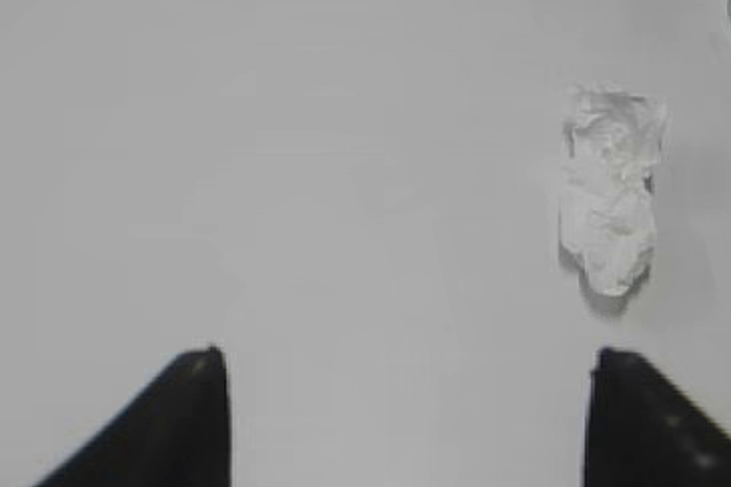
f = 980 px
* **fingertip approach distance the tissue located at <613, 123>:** 28.7 centimeters
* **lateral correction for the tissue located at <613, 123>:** right
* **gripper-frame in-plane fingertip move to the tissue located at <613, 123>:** right: 9.1 centimeters; down: 6.0 centimeters
